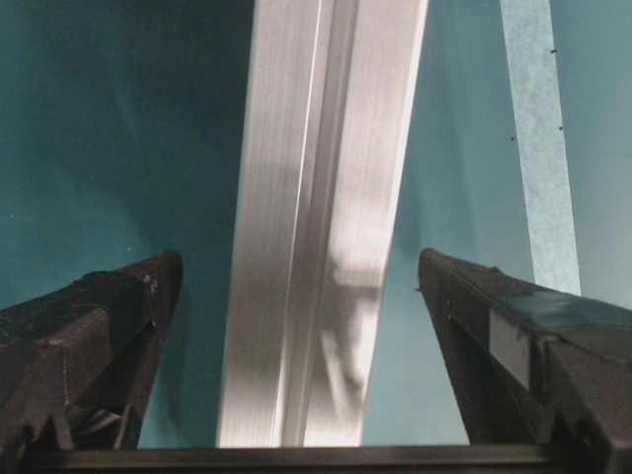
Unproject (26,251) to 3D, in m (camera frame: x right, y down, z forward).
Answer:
(-0.076, 0.005, 0.171)

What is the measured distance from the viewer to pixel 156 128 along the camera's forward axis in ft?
0.526

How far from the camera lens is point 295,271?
14.0 centimetres

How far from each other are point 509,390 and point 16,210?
13.2 centimetres

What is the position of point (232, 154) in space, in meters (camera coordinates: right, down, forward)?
(-0.018, -0.020, 0.160)

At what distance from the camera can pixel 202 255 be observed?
0.166 metres

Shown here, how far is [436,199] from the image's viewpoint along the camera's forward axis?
0.159m

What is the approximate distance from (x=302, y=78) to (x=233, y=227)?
4.8cm

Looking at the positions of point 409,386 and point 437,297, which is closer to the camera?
point 437,297

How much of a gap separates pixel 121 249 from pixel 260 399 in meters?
0.056

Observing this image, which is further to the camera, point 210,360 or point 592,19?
point 210,360

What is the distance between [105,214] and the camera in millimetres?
167

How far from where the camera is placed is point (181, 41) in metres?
0.155

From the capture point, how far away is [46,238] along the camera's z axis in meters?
0.170

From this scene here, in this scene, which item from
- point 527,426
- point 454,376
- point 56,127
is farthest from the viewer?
point 56,127

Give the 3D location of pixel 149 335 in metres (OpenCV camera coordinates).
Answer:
(-0.034, 0.022, 0.138)

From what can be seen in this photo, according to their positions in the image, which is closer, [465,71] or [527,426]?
[527,426]

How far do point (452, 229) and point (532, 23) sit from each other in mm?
53

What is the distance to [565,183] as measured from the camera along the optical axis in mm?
155

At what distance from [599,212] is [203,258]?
0.101m

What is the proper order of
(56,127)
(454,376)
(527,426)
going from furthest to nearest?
1. (56,127)
2. (454,376)
3. (527,426)

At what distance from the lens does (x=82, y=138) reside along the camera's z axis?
16.3cm
